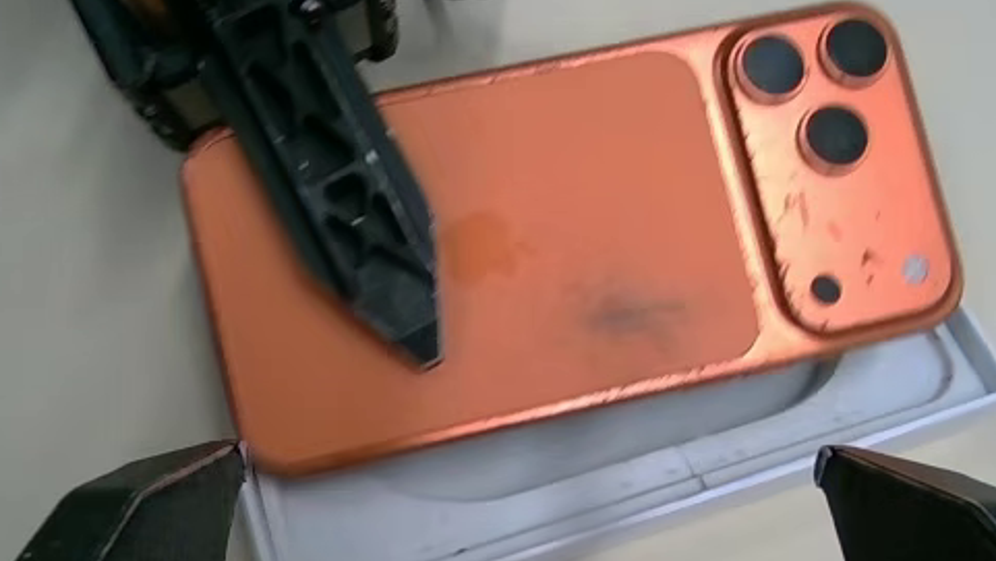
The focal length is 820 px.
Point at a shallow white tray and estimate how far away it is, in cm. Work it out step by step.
Pixel: (651, 481)
Opposite edges: (258, 560), (981, 334)
Span in the image = √((981 - 258)² + (560 - 334)²) = 757 px
Physical span ≈ 19.0 cm
Distance = focal length × physical span / span in the image = 820 × 19.0 / 757 = 20.6 cm
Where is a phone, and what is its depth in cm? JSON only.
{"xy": [526, 224], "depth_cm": 17.2}
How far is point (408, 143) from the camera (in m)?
0.172
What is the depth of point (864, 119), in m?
0.185
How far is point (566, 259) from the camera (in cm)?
17.3
